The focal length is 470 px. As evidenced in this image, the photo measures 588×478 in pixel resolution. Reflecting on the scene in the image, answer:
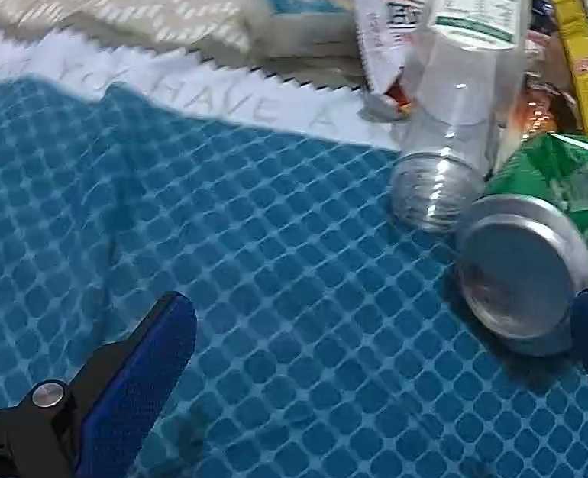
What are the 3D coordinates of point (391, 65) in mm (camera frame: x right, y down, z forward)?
(54, -99, 251)

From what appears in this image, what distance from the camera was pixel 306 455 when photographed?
0.506ft

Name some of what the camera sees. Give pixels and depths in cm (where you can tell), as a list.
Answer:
- clear plastic bottle [460,84]
- crushed green can [558,227]: 14.4 cm
- tissue pack [298,11]: 24.5 cm
- yellow box [586,69]: 21.4 cm
- blue checked bedspread [260,266]: 19.1 cm

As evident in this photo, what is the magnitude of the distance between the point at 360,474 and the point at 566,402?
9.4 cm

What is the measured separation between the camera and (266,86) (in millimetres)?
252

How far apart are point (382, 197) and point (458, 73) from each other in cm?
7.1

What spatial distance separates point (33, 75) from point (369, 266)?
206 mm

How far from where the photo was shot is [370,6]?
9.83 inches

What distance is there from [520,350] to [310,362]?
87 mm

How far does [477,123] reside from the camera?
202 millimetres

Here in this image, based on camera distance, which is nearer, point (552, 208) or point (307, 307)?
point (552, 208)

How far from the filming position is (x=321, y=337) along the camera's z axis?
17.8 centimetres

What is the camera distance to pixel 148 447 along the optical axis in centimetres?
14.7

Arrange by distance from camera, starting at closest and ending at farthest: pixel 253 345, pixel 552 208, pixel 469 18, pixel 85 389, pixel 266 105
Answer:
pixel 85 389, pixel 552 208, pixel 253 345, pixel 469 18, pixel 266 105

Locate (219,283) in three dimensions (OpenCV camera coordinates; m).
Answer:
(-0.030, 0.018, 0.184)

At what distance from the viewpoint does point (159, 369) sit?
98 mm

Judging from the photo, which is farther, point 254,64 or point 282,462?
point 254,64

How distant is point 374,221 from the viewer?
211 mm
